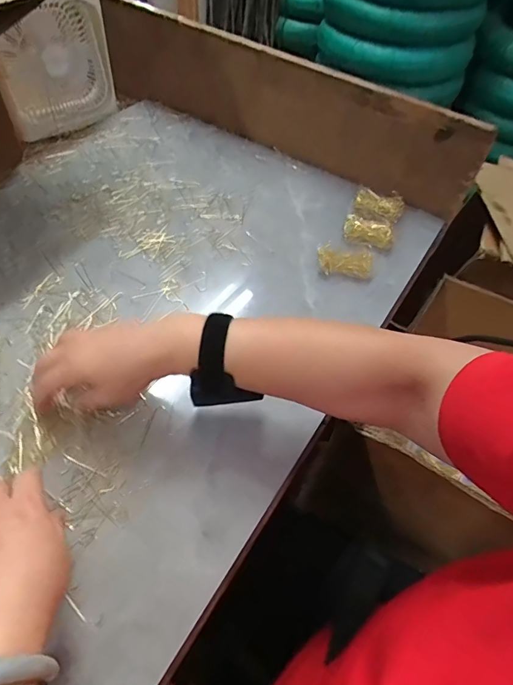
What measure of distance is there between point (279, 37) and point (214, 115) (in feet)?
3.595

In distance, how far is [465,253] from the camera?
82.4cm

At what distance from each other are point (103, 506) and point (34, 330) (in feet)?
0.738

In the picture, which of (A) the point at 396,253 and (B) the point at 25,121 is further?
(B) the point at 25,121

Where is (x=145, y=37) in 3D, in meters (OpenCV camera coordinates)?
(-0.197, -0.539, 0.777)

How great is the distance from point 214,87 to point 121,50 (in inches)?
7.95

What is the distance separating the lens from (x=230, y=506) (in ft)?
1.282

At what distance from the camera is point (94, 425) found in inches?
16.90

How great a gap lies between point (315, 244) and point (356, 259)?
2.46 inches

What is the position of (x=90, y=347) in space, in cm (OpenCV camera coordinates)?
(-14.3, 0.4, 37.6)

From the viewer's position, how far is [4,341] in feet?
1.578

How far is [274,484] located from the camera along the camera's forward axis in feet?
1.323

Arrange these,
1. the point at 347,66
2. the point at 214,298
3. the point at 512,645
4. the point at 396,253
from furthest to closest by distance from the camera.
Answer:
the point at 347,66 → the point at 396,253 → the point at 214,298 → the point at 512,645

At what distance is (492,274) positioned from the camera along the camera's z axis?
0.739m

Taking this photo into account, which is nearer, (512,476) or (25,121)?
(512,476)

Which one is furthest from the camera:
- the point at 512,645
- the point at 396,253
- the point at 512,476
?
the point at 396,253

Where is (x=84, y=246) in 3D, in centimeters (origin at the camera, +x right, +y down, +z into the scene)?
(-23.0, -12.8, 58.5)

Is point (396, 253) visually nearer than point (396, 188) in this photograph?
Yes

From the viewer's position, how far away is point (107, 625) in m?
0.333

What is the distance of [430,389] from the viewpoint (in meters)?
0.306

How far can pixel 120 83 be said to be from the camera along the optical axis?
34.62 inches

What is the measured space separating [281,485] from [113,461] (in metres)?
0.157

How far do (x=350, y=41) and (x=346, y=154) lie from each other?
84.0cm
